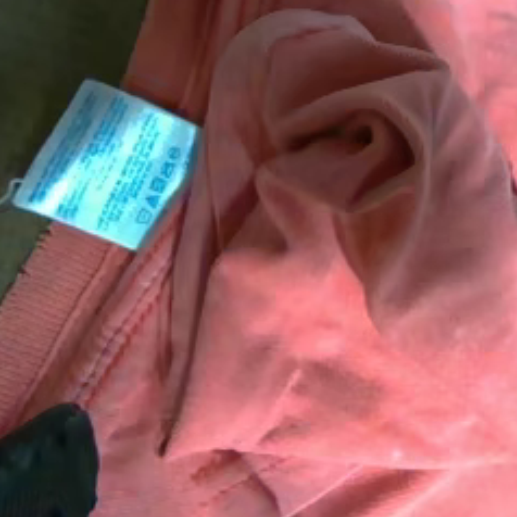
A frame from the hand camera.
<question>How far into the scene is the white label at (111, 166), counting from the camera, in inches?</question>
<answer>It's 6.1 in away.</answer>
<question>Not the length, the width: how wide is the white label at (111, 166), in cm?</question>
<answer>That'd be about 2.9 cm.</answer>
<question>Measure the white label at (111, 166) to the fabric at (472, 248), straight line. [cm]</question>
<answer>It's about 8.0 cm.</answer>
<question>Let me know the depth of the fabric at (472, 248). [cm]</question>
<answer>Its depth is about 14.6 cm.</answer>
